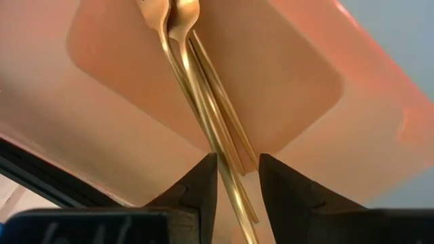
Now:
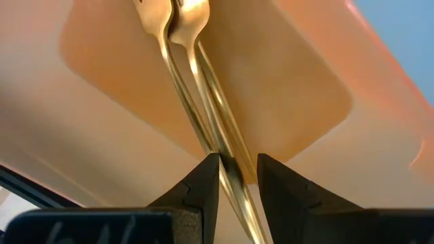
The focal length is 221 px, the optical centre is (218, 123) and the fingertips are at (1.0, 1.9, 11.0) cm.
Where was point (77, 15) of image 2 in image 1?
[84, 15]
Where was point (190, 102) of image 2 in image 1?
[191, 94]
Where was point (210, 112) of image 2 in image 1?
[207, 105]
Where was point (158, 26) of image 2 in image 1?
[158, 21]
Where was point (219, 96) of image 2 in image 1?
[217, 87]
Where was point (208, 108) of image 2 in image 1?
[204, 100]
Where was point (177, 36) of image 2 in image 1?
[176, 32]
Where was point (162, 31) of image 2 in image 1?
[162, 26]
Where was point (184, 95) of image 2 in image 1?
[185, 88]
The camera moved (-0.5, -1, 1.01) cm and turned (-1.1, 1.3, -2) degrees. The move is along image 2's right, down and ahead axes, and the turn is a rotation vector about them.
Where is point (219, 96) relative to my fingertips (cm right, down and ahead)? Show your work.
Match in image 1: (217, 87)
Lens distortion: small
With the camera's turn undone = (217, 87) rotated by (1.1, -1.3, 2) degrees = (213, 83)
Disparity in y = 83 - 96 = -13 px
Pixels from centre = 83 - 123 = -40 px
Depth = (focal length * move down - pixels from centre * move ahead) / disparity = (221 * (-1) - (-40) * 1.01) / (-13) = (-221 - (-40.4)) / (-13) = -180.6 / (-13) = 13.9 cm
Right of the camera = (x - centre x) * depth / focal length = (219 - 218) * 13.9 / 221 = 0.1 cm
Down from the camera = (y - centre y) * depth / focal length = (96 - 123) * 13.9 / 221 = -1.7 cm
From the fingertips = (right, down, depth) - fingertips = (0.1, -1.7, 13.9) - (1.0, 1.9, 11.0) = (-0.9, -3.6, 2.9) cm
Would closing now pinch that exact spot? no
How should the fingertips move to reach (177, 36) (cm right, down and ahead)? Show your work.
Match in image 1: (176, 32)
Lens distortion: small
With the camera's turn undone = (176, 32) rotated by (1.1, -1.3, 2) degrees = (174, 25)
Disparity in y = 25 - 36 = -11 px
Pixels from centre = 25 - 123 = -98 px
Depth = (focal length * move down - pixels from centre * move ahead) / disparity = (221 * (-1) - (-98) * 1.01) / (-11) = (-221 - (-98.98)) / (-11) = -122.02 / (-11) = 11.1 cm
Right of the camera = (x - centre x) * depth / focal length = (177 - 218) * 11.1 / 221 = -2.1 cm
Down from the camera = (y - centre y) * depth / focal length = (36 - 123) * 11.1 / 221 = -4.4 cm
From the fingertips = (right, down, depth) - fingertips = (-2.1, -4.4, 11.1) - (1.0, 1.9, 11.0) = (-3.1, -6.3, 0.1) cm
Would closing now pinch that exact spot? no
